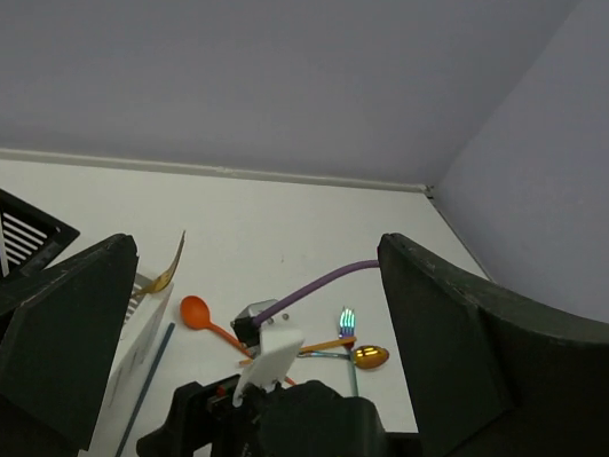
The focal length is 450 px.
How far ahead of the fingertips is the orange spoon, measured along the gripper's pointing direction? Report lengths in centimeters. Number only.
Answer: 16.2
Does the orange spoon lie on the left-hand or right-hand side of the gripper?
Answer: left
